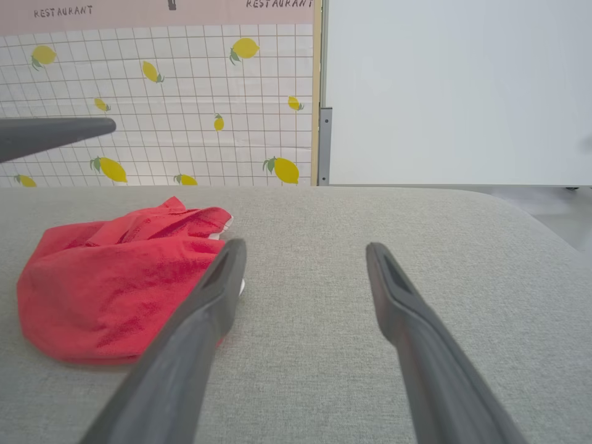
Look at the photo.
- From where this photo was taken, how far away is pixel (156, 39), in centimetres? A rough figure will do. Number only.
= 82
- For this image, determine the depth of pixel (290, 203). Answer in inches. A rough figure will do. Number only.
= 17
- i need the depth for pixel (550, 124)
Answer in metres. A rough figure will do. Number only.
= 1.02
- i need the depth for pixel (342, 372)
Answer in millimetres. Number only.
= 216
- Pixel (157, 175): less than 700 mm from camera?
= Nope.
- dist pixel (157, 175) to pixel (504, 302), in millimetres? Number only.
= 1016
